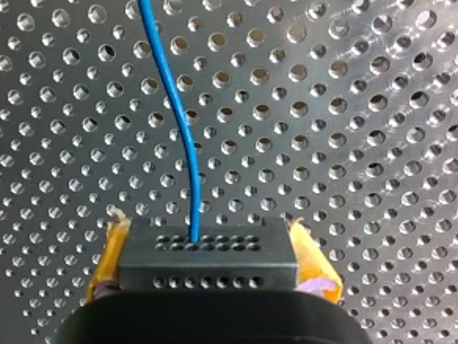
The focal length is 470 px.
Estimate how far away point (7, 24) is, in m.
0.253
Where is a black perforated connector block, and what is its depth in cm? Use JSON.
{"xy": [240, 259], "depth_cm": 9.8}
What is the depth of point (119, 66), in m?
0.257
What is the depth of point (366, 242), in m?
0.294
